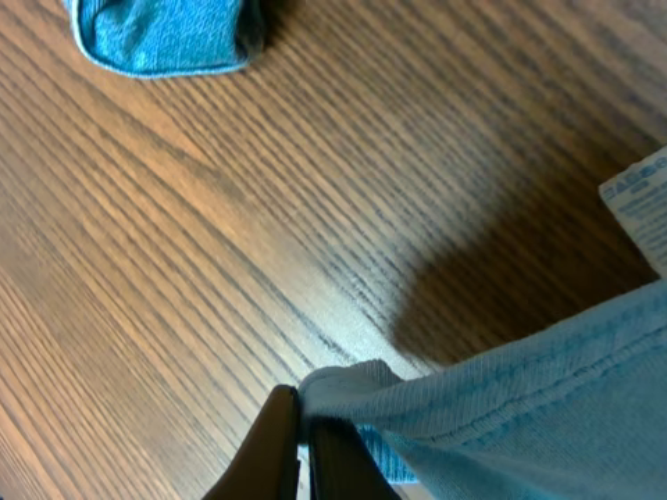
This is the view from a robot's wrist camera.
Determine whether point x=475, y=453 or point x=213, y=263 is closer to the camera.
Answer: Point x=475, y=453
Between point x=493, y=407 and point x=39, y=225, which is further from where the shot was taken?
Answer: Point x=39, y=225
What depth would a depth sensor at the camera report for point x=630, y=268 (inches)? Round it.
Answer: ~4 inches
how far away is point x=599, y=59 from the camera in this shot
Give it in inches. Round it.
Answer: ~4 inches
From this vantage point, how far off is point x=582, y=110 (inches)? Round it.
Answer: ~4 inches
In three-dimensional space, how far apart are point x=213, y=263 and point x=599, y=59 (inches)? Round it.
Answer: ~4 inches
